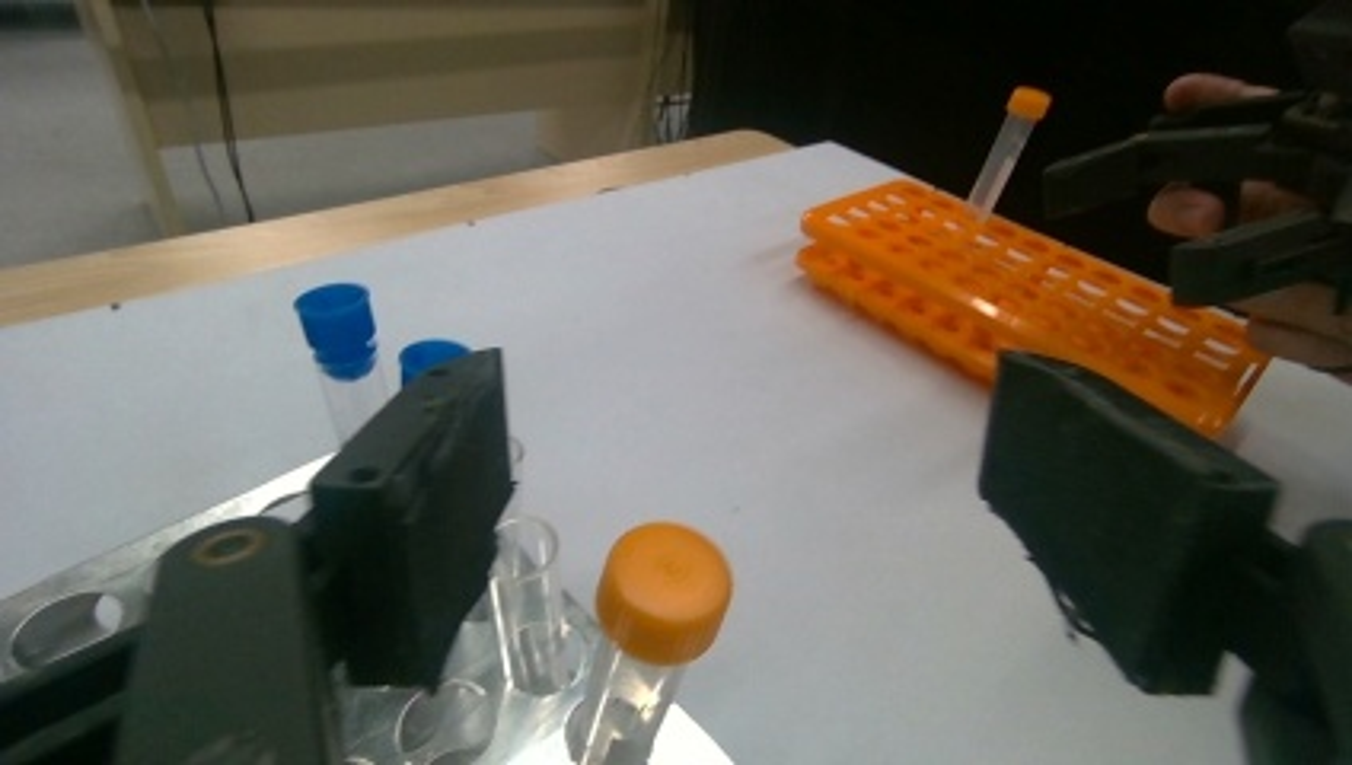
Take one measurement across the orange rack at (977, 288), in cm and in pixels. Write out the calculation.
Real size ≈ 23.8 cm
Edges: (806, 219), (1240, 404)
Size in the image = sqrt((1240 - 806)^2 + (404 - 219)^2) = 472 px
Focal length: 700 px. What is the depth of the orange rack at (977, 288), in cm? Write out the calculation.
Distance = focal length * real size / size in the image = 700 * 23.8 / 472 = 35.3 cm
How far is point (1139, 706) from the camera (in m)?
0.245
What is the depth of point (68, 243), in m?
1.582
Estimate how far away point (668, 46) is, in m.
1.782
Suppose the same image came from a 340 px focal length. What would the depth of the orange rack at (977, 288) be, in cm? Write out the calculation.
Distance = focal length * real size / size in the image = 340 * 23.8 / 472 = 17.1 cm
